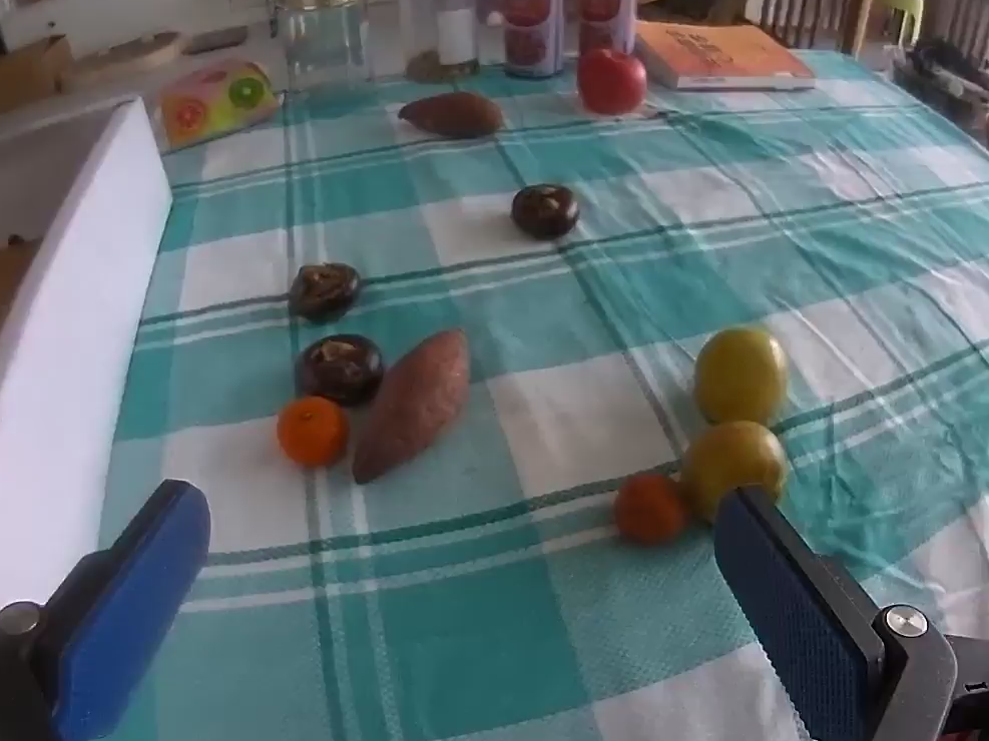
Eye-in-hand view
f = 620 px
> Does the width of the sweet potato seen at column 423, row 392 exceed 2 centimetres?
yes
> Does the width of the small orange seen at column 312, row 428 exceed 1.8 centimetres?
yes
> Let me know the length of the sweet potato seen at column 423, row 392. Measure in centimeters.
8.4 centimetres
